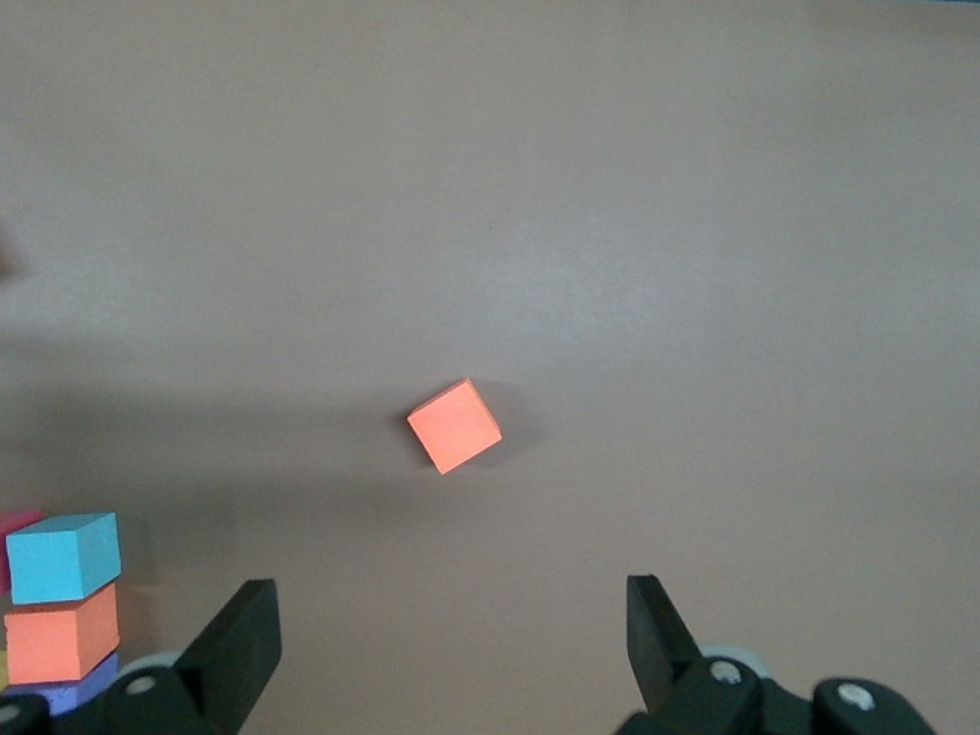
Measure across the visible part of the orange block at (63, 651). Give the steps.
True size: about 6.7 cm
Endpoints: (60, 604), (65, 680)
Size in pixels = sqrt((65 - 60)^2 + (680 - 604)^2) = 76 px
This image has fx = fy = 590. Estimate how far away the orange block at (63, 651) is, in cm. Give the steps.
Depth = focal length * true size / size in pixels = 590 * 6.7 / 76 = 52.0 cm
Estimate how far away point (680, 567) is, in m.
0.595
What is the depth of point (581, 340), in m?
0.579
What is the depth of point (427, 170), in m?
0.564
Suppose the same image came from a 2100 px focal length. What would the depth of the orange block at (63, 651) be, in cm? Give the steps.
Depth = focal length * true size / size in pixels = 2100 * 6.7 / 76 = 185.1 cm
